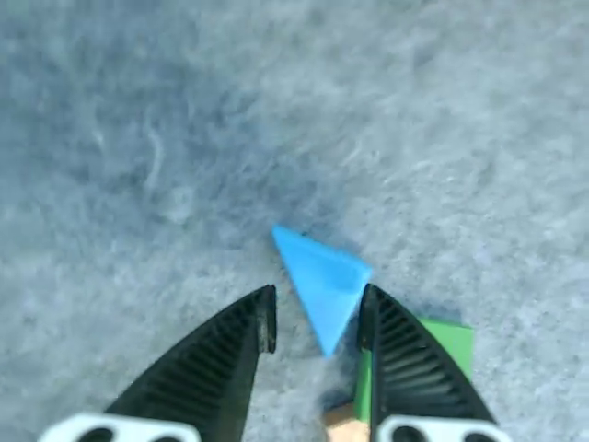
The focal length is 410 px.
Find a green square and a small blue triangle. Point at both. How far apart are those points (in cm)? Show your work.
Green square: pixel (456, 338), depth ≈ 13.8 cm
Small blue triangle: pixel (329, 278), depth ≈ 13.1 cm
Difference in the image plane ≈ 4.7 cm
Depth difference = 13.8 - 13.1 = 0.7 cm
Total distance = sqrt(difference in the image plane^2 + depth difference^2) = sqrt(4.7^2 + 0.7^2) = 4.8 cm
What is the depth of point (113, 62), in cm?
11.9
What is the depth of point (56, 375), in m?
0.136
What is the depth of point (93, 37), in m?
0.117
